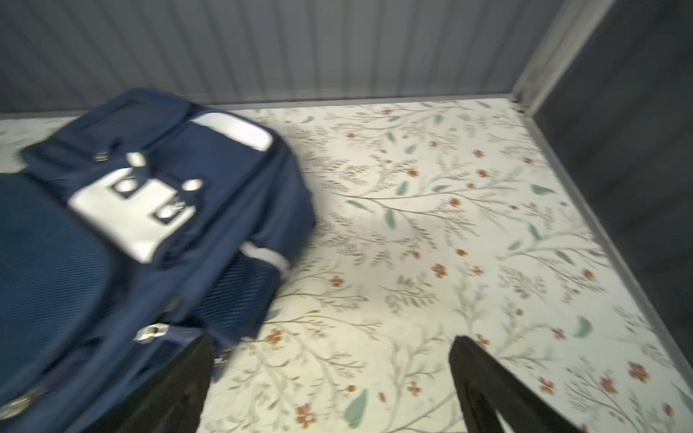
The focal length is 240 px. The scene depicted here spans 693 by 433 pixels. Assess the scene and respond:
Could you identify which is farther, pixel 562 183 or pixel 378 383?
pixel 562 183

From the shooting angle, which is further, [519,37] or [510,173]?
[519,37]

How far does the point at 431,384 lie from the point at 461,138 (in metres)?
0.354

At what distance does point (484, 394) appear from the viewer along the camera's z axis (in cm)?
7.6

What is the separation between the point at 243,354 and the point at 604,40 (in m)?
0.631

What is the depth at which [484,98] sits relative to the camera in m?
0.476

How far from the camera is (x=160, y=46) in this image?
1.442ft

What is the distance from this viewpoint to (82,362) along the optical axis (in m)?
0.167

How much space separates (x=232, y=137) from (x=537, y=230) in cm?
41.3

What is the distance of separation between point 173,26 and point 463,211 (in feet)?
1.801

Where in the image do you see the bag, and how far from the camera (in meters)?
[131, 224], 0.222 meters

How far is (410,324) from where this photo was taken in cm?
27.2

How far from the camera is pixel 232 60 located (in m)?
0.459

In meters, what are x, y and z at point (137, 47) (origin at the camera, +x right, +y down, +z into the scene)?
(-0.358, -0.280, 0.441)

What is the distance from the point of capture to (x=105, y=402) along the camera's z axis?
0.170 meters

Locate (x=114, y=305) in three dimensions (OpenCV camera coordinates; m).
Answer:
(-0.170, 0.068, 0.187)

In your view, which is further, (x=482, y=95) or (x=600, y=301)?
(x=482, y=95)

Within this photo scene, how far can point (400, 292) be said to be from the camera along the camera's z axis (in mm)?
290
